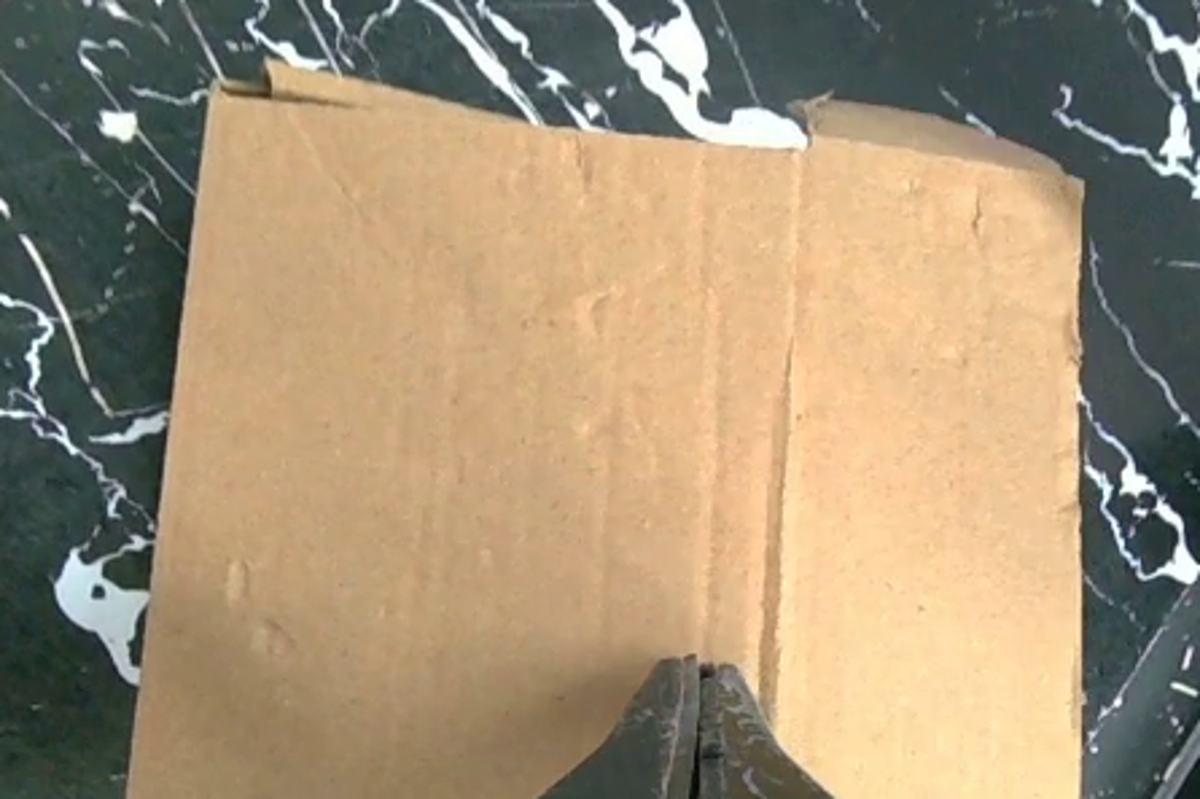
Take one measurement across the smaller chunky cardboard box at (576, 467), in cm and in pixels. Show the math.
True size ≈ 13.7 cm
Edges: (169, 457), (1075, 480)
Apparent size = √((1075 − 169)² + (480 − 457)²) = 906 px
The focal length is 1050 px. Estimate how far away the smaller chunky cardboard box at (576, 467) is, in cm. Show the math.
Distance from the camera = focal length × true size ÷ apparent size = 1050 × 13.7 ÷ 906 = 15.9 cm
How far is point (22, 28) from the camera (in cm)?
19.6
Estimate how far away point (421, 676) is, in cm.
15.2
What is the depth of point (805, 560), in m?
0.158
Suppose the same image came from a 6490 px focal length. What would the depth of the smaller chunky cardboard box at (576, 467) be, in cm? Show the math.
Distance from the camera = focal length × true size ÷ apparent size = 6490 × 13.7 ÷ 906 = 98.1 cm
